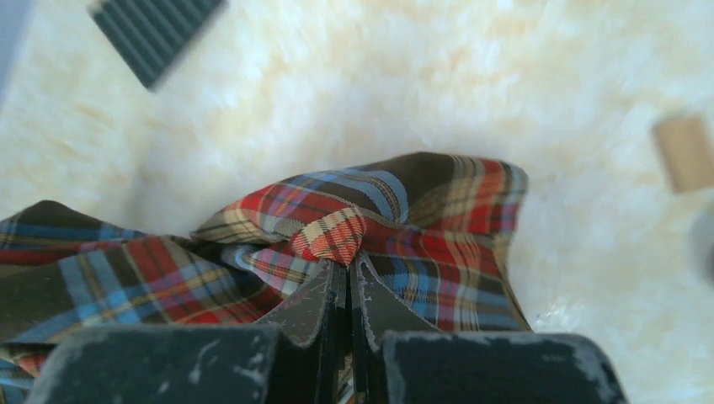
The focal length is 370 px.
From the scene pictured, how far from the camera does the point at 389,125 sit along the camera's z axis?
1.042 ft

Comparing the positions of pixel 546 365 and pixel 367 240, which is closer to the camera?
pixel 546 365

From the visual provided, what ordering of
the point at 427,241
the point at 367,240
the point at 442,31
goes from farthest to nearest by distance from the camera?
the point at 442,31 → the point at 427,241 → the point at 367,240

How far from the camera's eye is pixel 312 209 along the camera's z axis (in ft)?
0.49

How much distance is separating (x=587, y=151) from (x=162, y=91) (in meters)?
0.41

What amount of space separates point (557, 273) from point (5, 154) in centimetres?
63.6

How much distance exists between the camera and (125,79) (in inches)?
16.02

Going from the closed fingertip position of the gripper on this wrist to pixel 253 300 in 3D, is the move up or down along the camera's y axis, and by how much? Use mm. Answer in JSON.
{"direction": "down", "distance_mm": 35}

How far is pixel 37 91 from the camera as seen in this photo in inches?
17.59

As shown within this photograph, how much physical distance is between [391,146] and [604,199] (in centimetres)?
16.8

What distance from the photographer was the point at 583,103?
0.904ft

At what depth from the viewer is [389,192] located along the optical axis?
0.17 metres

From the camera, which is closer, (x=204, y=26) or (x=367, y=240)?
(x=367, y=240)

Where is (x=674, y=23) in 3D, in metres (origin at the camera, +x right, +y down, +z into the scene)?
(0.230, -0.131, 0.261)

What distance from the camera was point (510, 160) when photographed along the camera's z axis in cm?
28.8

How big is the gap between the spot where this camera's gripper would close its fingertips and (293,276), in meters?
0.03

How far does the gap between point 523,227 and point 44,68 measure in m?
0.57

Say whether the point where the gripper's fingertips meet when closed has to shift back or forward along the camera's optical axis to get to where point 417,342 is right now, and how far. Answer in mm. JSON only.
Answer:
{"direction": "back", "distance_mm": 116}

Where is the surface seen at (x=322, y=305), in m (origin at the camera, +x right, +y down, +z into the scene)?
(-0.008, 0.024, 0.086)

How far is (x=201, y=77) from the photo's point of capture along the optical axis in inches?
14.83

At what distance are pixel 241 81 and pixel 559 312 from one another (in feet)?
1.15

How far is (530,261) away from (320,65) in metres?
0.25

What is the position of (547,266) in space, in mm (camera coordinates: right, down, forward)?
(146, 47, 277)

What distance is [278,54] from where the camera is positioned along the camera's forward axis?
352mm

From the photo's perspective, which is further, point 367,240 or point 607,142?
point 607,142

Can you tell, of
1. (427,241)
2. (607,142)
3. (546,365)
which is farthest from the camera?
(607,142)

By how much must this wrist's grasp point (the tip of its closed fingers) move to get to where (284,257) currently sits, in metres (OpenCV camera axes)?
(-0.030, 0.004, 0.021)
